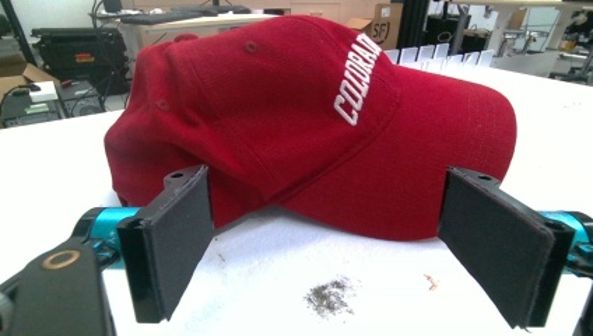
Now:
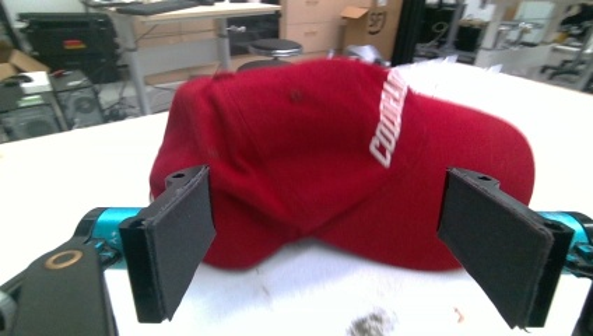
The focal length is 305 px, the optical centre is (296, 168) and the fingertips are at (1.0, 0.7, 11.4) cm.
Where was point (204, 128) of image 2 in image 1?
[156, 80]
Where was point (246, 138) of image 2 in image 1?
[197, 89]
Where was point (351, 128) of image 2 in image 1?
[313, 83]
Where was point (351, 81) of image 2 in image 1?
[313, 35]
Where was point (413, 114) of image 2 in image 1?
[384, 75]
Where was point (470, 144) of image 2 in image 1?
[447, 108]
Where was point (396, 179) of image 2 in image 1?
[364, 140]
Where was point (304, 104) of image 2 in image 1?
[260, 55]
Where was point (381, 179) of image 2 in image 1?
[347, 140]
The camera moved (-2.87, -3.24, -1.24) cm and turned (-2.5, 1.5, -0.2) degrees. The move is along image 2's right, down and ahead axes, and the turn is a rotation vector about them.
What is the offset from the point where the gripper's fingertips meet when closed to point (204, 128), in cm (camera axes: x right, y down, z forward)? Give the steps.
Match in image 1: (156, 80)
Lens distortion: small
With the camera's turn undone = (156, 80) rotated by (2.5, -1.5, 0.2) degrees = (145, 64)
Disparity in y = 64 - 128 = -64 px
Pixels from centre = 64 - 168 = -104 px
Depth = (focal length × move down - pixels from centre × move ahead) / disparity = (305 × (-3.24) - (-104) × (-1.24)) / (-64) = (-988.2 - 128.96) / (-64) = -1117.16 / (-64) = 17.5 cm
Right of the camera = (x - centre x) × depth / focal length = (204 - 296) × 17.5 / 305 = -5.3 cm
Down from the camera = (y - centre y) × depth / focal length = (128 - 168) × 17.5 / 305 = -2.3 cm
Offset = (right, down, depth) - fingertips = (-5.3, -2.3, 17.5) - (1.0, 0.7, 11.4) = (-6.3, -3.0, 6.1) cm
Is that point where the fingertips would close? no
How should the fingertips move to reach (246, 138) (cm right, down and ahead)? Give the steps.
Match in image 1: (197, 89)
Lens distortion: small
With the camera's turn undone = (197, 89) rotated by (2.5, -1.5, 0.2) degrees = (187, 73)
Disparity in y = 73 - 138 = -65 px
Pixels from centre = 73 - 168 = -95 px
Depth = (focal length × move down - pixels from centre × move ahead) / disparity = (305 × (-3.24) - (-95) × (-1.24)) / (-65) = (-988.2 - 117.8) / (-65) = -1106 / (-65) = 17.0 cm
Right of the camera = (x - centre x) × depth / focal length = (246 - 296) × 17.0 / 305 = -2.8 cm
Down from the camera = (y - centre y) × depth / focal length = (138 - 168) × 17.0 / 305 = -1.7 cm
Offset = (right, down, depth) - fingertips = (-2.8, -1.7, 17.0) - (1.0, 0.7, 11.4) = (-3.8, -2.4, 5.6) cm
Is that point where the fingertips would close? no
